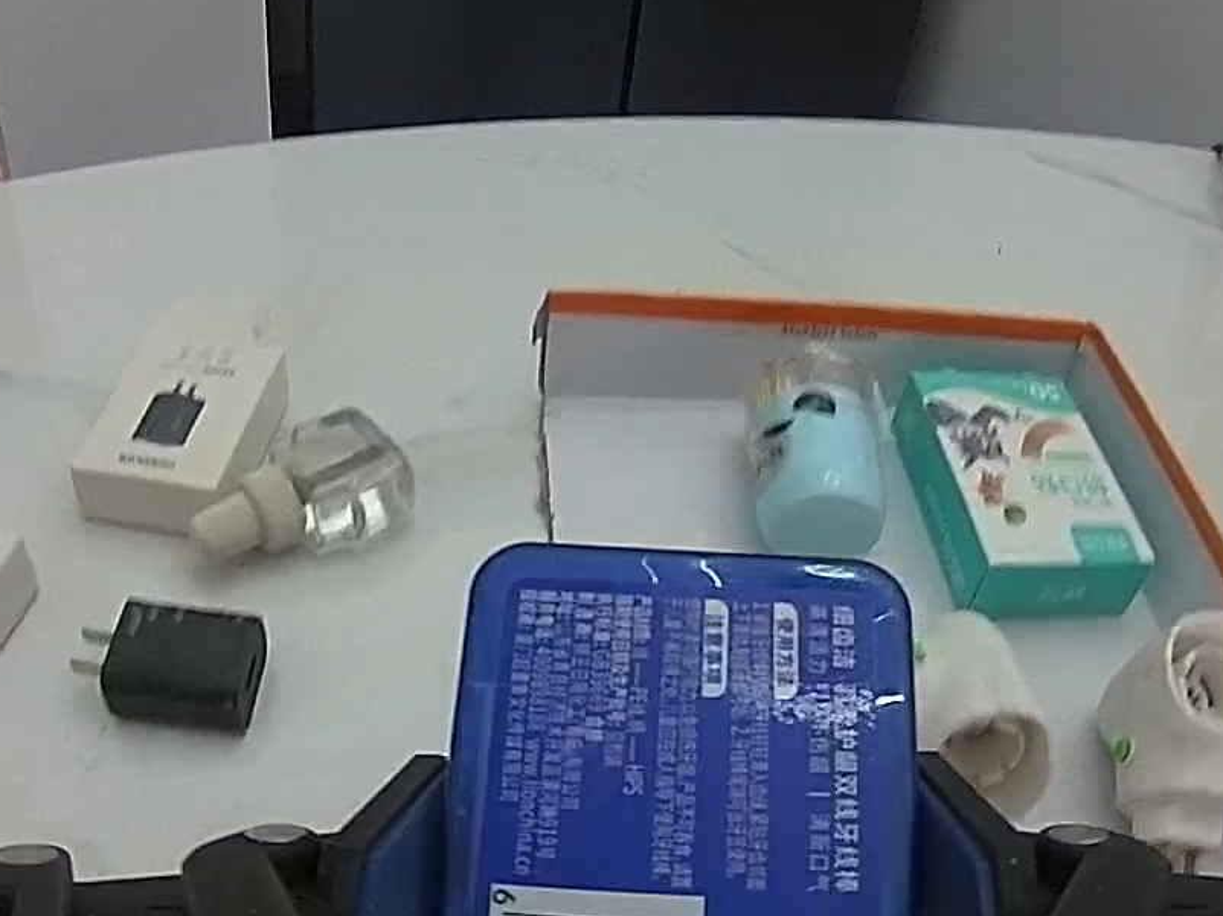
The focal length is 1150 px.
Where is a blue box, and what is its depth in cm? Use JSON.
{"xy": [679, 770], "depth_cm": 12.8}
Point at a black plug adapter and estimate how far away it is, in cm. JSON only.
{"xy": [170, 666], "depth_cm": 30.1}
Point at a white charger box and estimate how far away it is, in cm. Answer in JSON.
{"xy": [195, 412], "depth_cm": 36.7}
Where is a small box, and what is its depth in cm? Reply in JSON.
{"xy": [1027, 515], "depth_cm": 37.5}
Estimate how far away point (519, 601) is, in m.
0.137
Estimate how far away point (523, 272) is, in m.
0.489
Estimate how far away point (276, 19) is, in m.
1.148
